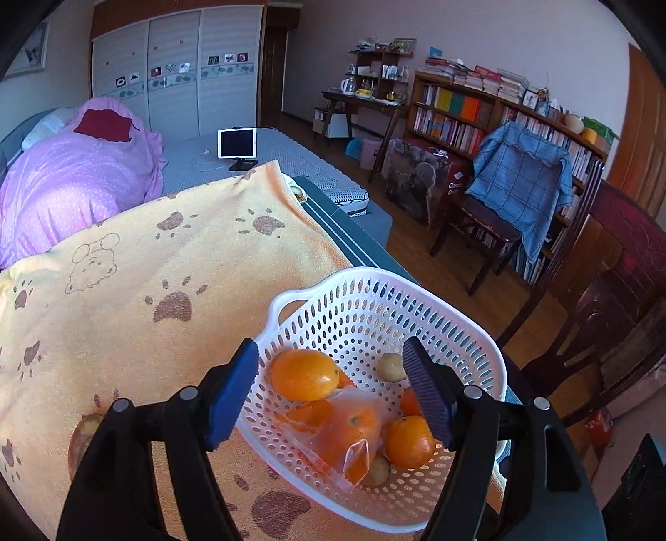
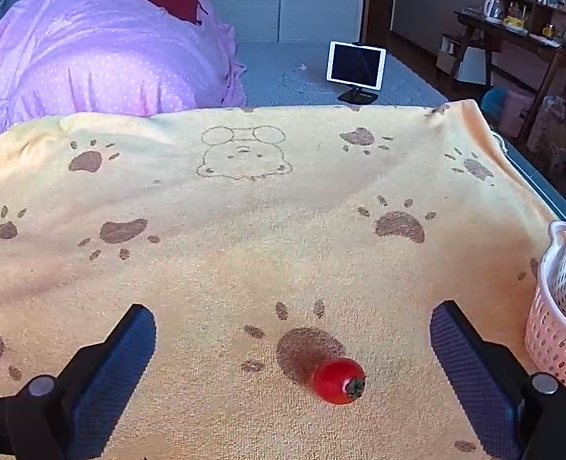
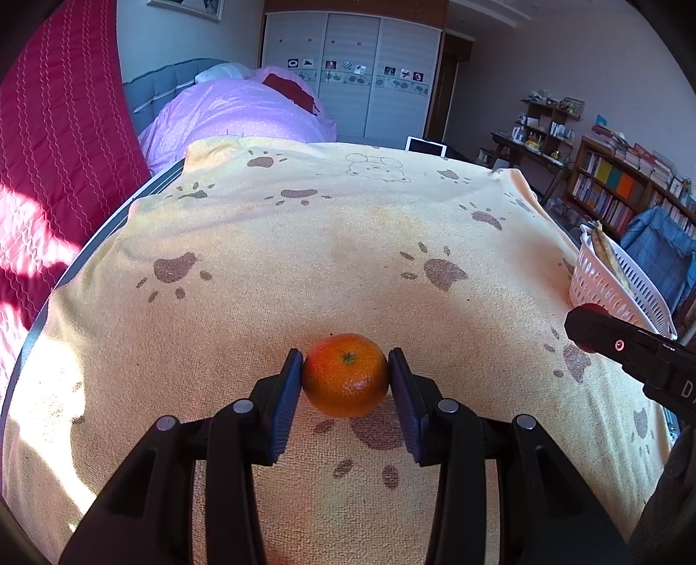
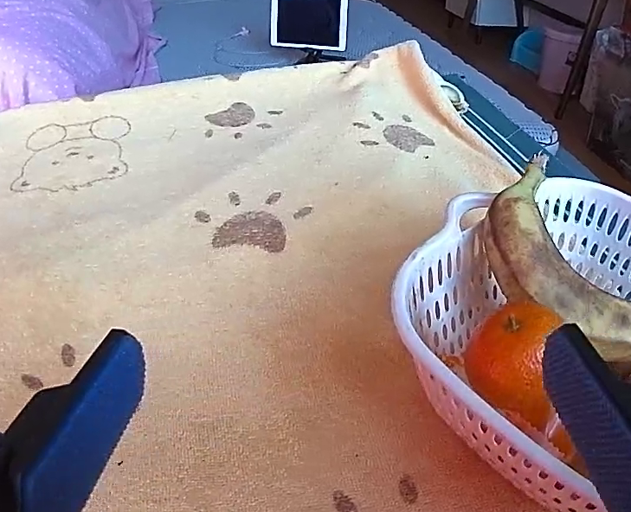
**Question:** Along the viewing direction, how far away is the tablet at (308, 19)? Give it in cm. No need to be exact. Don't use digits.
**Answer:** One hundred forty-one centimetres.

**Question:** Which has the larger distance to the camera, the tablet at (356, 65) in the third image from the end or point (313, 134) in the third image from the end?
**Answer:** The tablet at (356, 65) in the third image from the end.

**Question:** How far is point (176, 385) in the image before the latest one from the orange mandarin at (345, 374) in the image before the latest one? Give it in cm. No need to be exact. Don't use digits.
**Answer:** Ten centimetres.

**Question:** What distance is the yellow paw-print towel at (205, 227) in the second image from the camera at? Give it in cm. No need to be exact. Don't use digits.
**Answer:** Thirty-one centimetres.

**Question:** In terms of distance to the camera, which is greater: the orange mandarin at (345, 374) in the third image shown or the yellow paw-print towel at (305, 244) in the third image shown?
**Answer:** The yellow paw-print towel.

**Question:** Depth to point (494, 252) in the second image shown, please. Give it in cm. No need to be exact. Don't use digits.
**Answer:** Thirty-one centimetres.

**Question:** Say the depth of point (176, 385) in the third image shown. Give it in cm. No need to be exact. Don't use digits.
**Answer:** Thirteen centimetres.

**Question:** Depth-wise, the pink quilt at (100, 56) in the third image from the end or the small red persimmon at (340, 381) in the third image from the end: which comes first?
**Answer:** The small red persimmon.

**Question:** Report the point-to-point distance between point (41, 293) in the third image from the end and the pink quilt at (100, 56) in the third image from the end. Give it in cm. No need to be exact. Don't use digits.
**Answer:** Eighty-two centimetres.

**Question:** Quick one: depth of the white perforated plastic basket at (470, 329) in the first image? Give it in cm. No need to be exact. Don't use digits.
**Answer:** Eighteen centimetres.

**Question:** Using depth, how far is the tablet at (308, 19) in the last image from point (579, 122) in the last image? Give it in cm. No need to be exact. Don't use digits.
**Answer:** One hundred forty-one centimetres.

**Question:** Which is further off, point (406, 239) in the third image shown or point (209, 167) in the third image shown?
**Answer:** Point (209, 167) in the third image shown.

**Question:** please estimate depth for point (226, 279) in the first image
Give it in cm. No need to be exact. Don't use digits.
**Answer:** Twenty-six centimetres.

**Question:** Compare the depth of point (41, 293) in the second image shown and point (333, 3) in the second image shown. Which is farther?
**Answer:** Point (333, 3) in the second image shown.

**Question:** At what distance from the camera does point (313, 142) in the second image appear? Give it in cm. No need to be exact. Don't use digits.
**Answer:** Forty-three centimetres.

